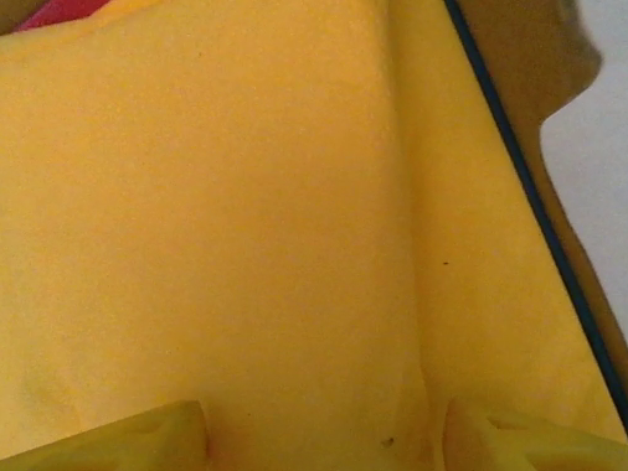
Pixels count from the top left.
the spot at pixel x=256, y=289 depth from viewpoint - 10.5 centimetres
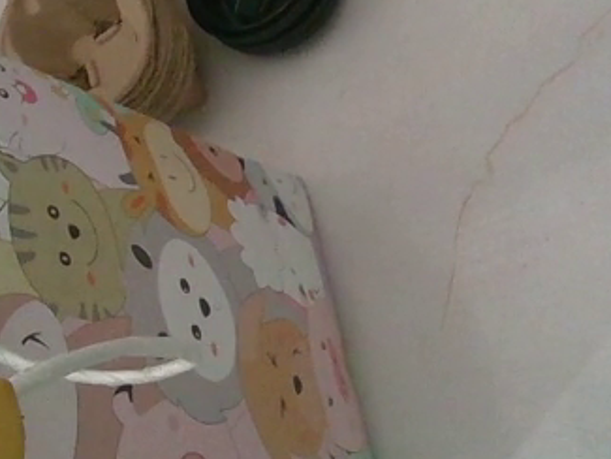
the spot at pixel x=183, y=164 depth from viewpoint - 29.6 centimetres
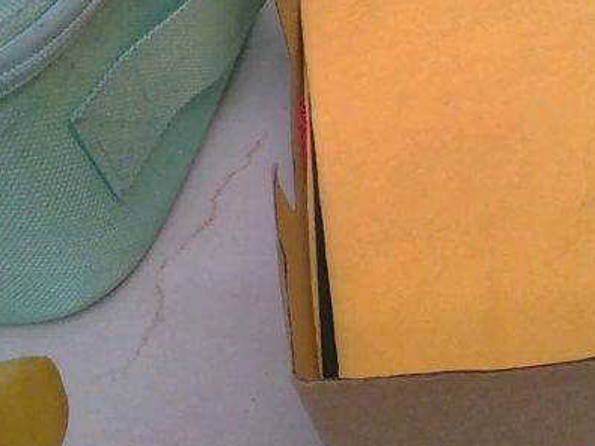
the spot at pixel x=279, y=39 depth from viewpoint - 27.5 centimetres
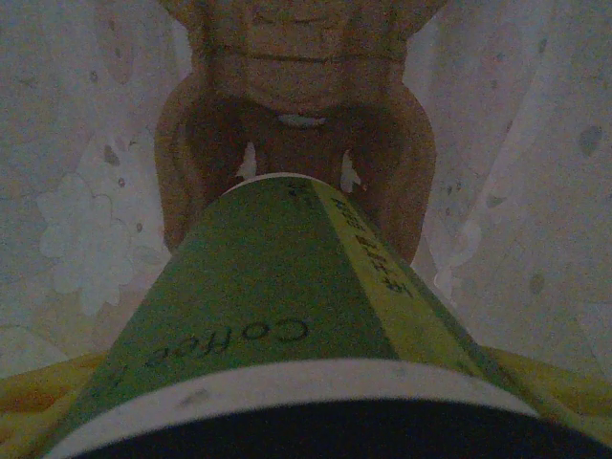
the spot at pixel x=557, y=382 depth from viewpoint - 7.0 centimetres
